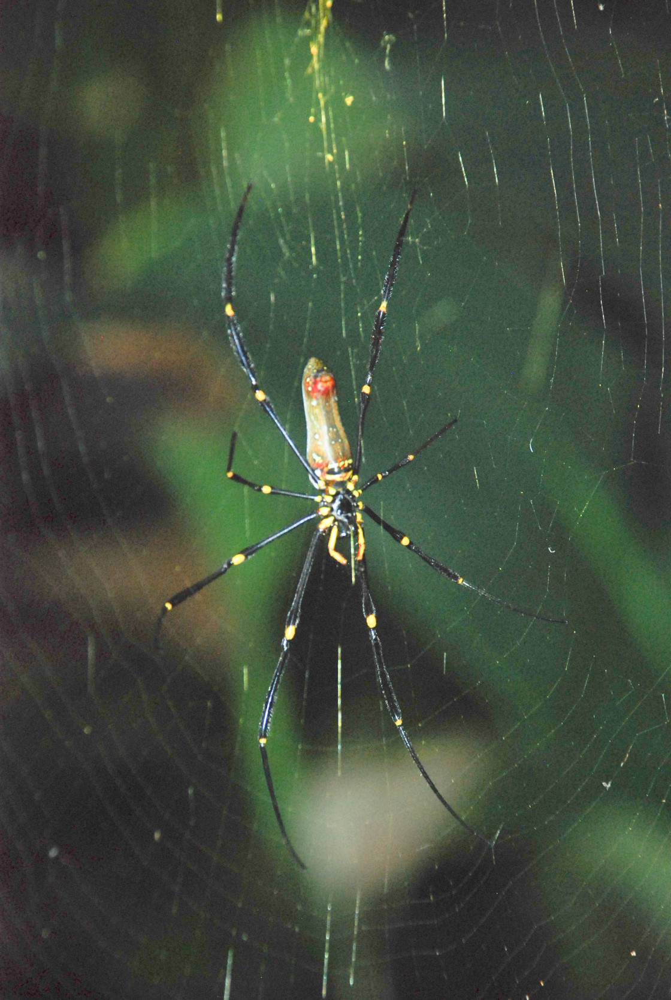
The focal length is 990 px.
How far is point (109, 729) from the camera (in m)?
0.27
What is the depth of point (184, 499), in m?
0.25
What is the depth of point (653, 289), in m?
0.18
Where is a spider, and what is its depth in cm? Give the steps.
Position in the image: (330, 508)
Opposite edges: (250, 183), (300, 863)
Span in pixels = √((300 - 250)² + (863 - 183)²) = 682 px
Real span ≈ 15.0 cm
Distance = focal length × real span / span in pixels = 990 × 15.0 / 682 = 21.8 cm
